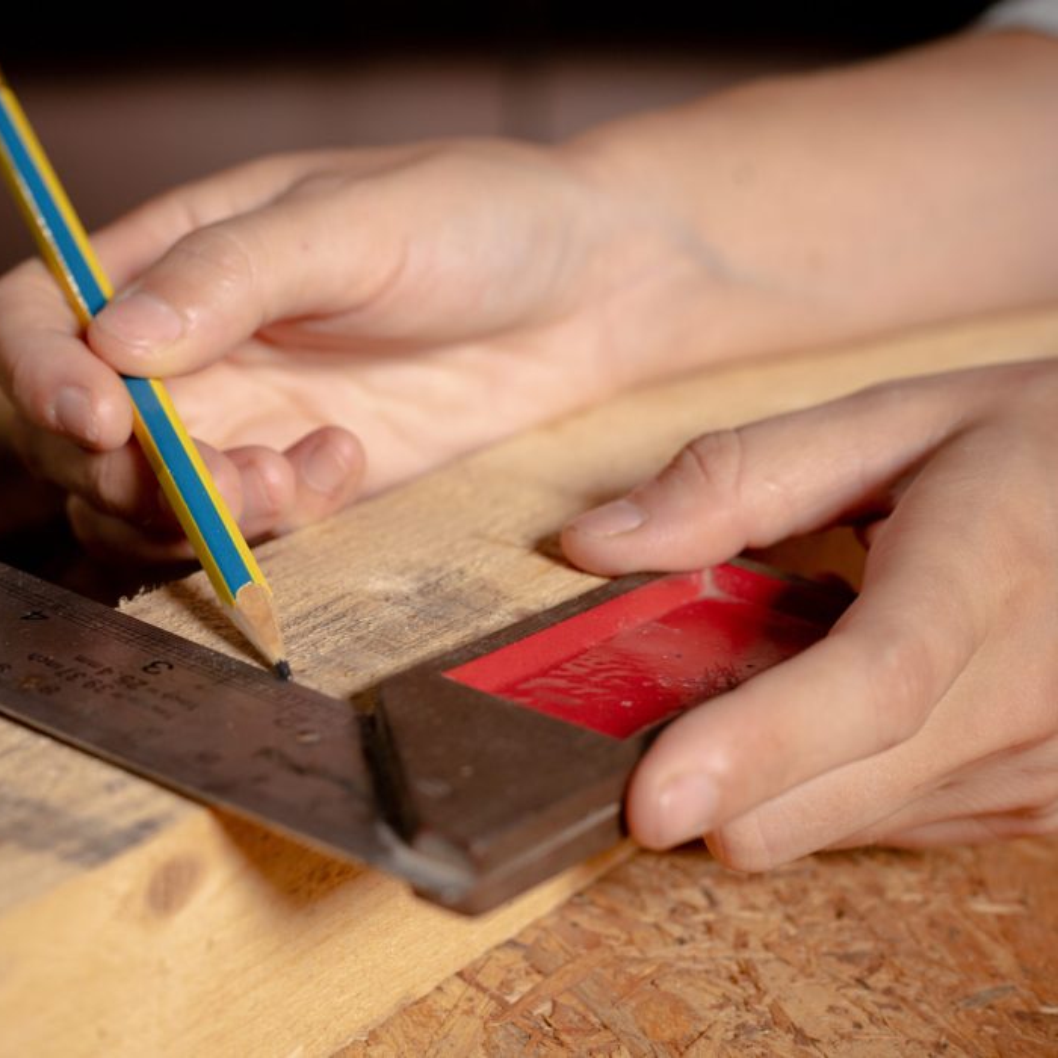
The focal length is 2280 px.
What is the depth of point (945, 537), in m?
0.34
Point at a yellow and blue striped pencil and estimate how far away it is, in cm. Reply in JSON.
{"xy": [142, 393], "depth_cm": 38.9}
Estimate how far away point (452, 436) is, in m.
0.47
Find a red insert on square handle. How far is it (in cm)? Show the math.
Pixel: (653, 649)
Edge pixels: (448, 676), (838, 609)
Span in pixels = sqrt((838 - 448)^2 + (676 - 609)^2) = 396 px
True span ≈ 6.0 cm
Depth = focal length * true span / span in pixels = 2280 * 6.0 / 396 = 34.5 cm
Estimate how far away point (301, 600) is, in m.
0.37
